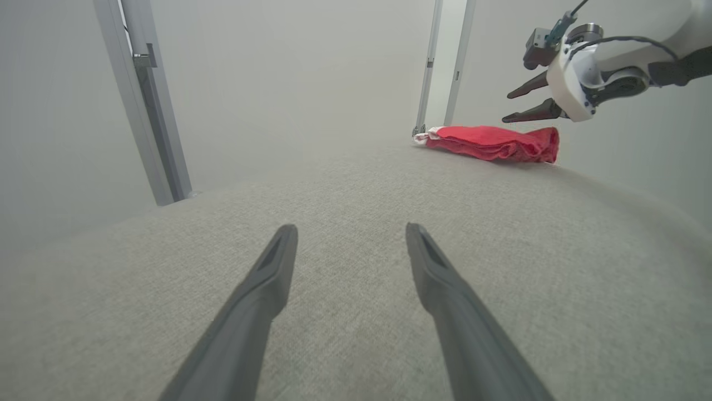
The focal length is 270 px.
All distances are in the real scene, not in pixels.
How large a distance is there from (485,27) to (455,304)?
106.2 cm

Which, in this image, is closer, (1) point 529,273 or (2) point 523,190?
(1) point 529,273

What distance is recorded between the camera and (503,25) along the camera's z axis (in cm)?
83.6

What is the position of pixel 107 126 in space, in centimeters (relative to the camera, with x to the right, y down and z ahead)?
(-35.8, -10.2, 38.6)

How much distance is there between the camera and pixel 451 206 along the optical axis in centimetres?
28.5

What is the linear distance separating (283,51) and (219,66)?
14.2 cm

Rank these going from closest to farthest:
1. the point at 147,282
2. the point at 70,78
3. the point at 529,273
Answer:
the point at 147,282, the point at 529,273, the point at 70,78

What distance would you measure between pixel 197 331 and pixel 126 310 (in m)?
0.050

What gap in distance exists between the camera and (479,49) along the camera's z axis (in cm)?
95.5

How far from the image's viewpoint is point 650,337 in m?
0.155

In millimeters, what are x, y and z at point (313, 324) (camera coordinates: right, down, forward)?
(-21, 68, 145)

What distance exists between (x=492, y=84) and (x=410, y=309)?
1027 mm

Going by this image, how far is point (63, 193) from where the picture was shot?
368 mm

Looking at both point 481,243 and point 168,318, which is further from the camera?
point 481,243

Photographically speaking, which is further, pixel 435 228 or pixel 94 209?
pixel 94 209

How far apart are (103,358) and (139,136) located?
0.415 meters

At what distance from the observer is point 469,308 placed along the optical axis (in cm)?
6.8

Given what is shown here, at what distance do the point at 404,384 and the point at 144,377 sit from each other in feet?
0.374

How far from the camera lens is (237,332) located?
0.062 metres

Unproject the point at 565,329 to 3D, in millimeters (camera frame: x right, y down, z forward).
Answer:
(123, 78, 155)

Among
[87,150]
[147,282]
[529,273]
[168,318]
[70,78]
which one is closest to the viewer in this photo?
[168,318]

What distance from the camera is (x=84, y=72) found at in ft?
1.134

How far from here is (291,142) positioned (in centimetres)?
66.7
